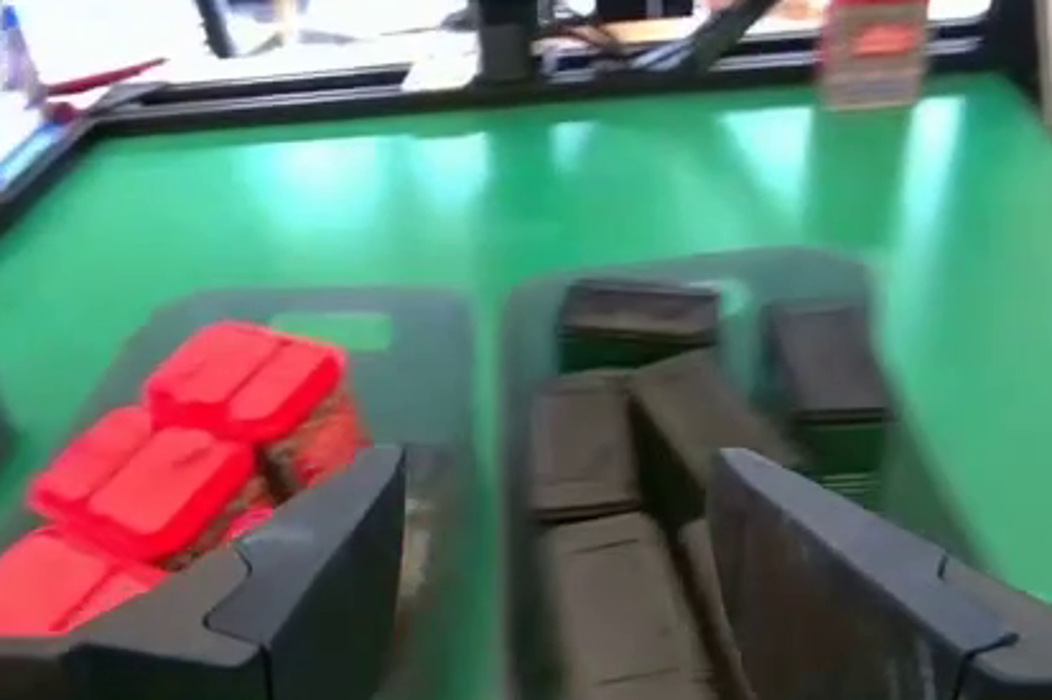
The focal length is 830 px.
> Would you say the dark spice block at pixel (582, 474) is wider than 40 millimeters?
Nope.
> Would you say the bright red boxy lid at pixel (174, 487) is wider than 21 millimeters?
Yep.
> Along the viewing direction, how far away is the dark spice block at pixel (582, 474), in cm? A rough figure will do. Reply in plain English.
The z-distance from the camera to the dark spice block at pixel (582, 474) is 23 centimeters.
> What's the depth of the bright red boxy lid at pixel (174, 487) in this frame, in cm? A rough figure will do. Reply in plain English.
Measured from the camera, the bright red boxy lid at pixel (174, 487) is 26 centimeters away.
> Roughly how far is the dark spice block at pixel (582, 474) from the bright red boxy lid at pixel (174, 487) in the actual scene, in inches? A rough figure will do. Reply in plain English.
A straight line from the dark spice block at pixel (582, 474) to the bright red boxy lid at pixel (174, 487) would be 5 inches long.
